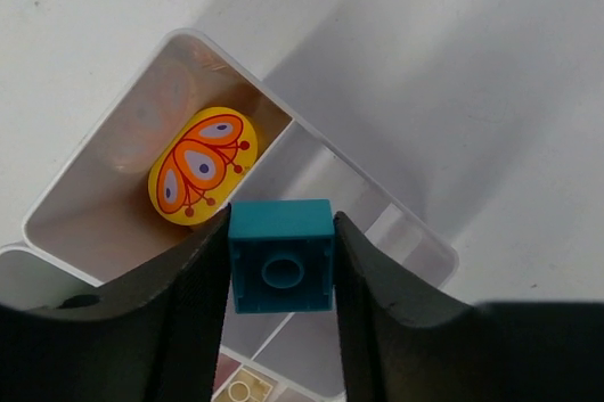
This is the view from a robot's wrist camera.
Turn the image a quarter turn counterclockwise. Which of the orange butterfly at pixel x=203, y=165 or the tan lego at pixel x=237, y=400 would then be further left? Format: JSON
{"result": "the orange butterfly"}
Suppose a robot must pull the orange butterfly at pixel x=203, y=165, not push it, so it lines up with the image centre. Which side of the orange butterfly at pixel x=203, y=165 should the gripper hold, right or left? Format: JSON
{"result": "right"}
